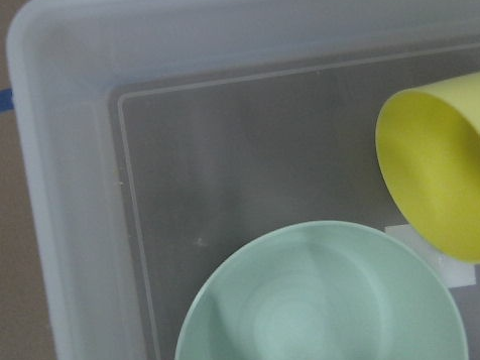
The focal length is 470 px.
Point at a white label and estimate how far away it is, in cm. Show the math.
Pixel: (460, 275)
Opposite edges: (385, 230), (474, 284)
Size in the image = √((474 - 385)² + (284 - 230)²) = 104 px
Real size ≈ 5.4 cm
Depth = focal length × real size / size in the image = 470 × 5.4 / 104 = 24.4 cm
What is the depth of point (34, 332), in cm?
22.3
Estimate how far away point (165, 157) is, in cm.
22.8
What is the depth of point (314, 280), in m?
0.224
